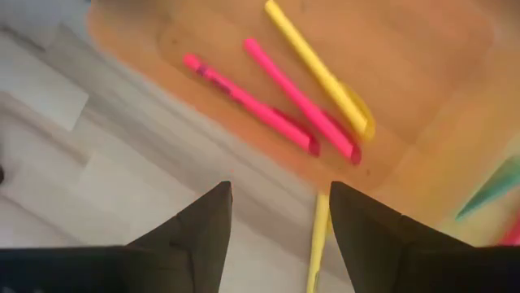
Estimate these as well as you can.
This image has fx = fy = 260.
What's the forward offset of the yellow marker @ 321,72 from the fingertips along the tool axis? 12.5 cm
How far do the fingertips need to slide left or right to match up with the yellow marker @ 321,72? Right by 4.1 cm
